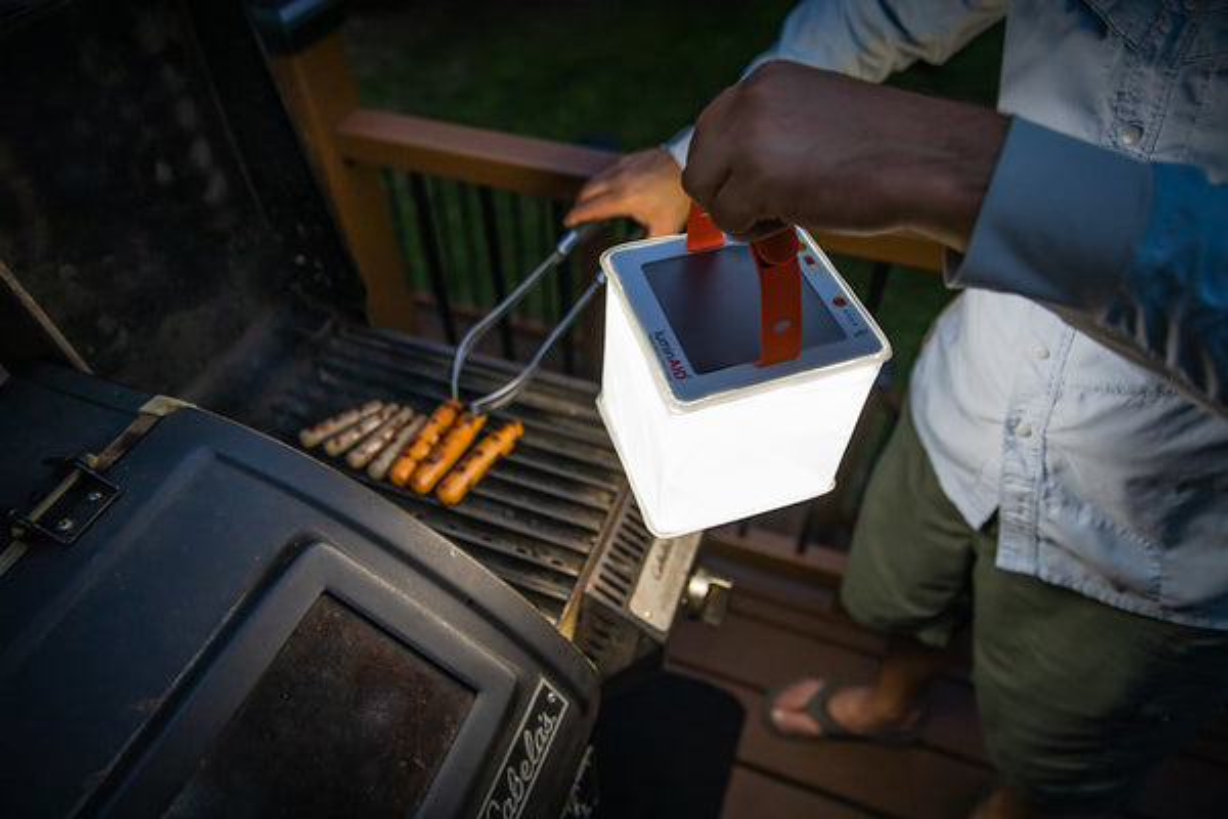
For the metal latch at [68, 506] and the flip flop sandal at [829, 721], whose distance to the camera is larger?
The flip flop sandal.
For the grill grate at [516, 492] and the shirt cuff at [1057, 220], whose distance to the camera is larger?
The grill grate.
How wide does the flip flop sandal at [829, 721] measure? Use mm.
87 millimeters.
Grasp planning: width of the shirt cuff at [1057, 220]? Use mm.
130 millimeters.
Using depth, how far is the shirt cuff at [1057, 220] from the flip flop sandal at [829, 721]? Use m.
1.017 meters.
